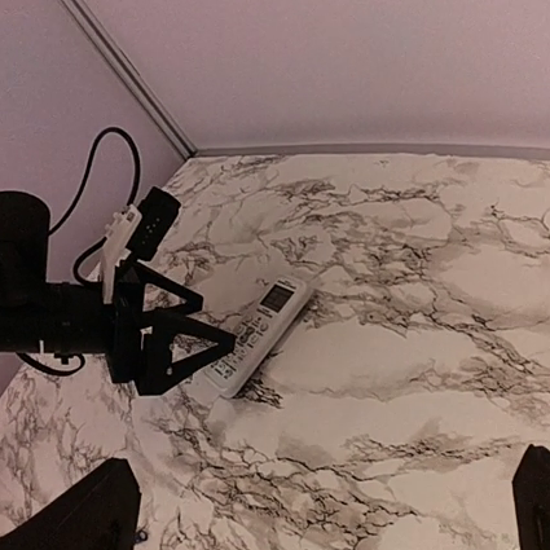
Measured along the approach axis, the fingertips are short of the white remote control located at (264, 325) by 27.6cm.
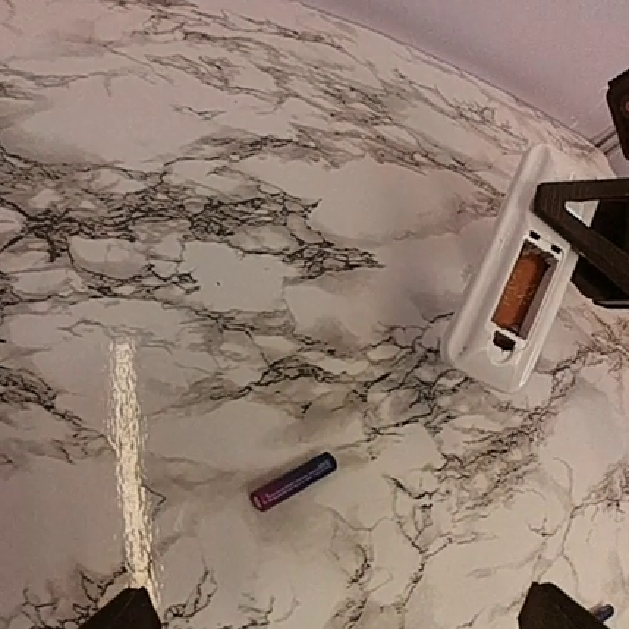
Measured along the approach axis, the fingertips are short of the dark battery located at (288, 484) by 11.1cm.
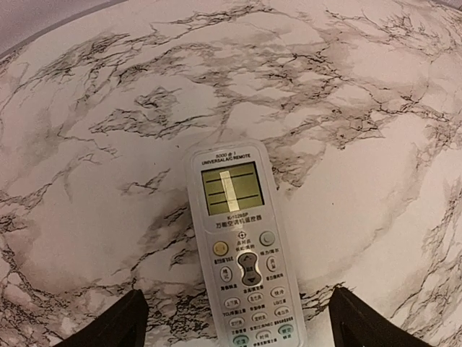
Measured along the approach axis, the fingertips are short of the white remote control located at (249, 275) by 2.6cm.
